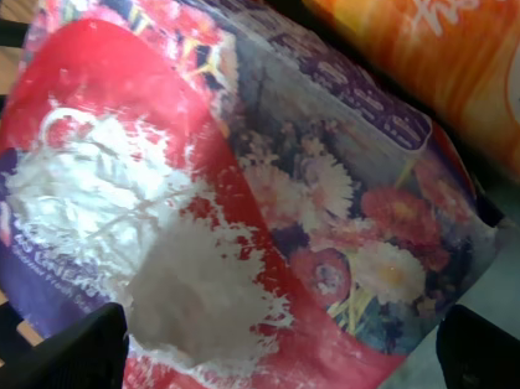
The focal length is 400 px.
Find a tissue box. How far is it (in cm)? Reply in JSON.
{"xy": [251, 185], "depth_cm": 9.6}
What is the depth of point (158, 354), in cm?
10.6
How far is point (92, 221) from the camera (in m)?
0.11
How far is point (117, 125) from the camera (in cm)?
10.5
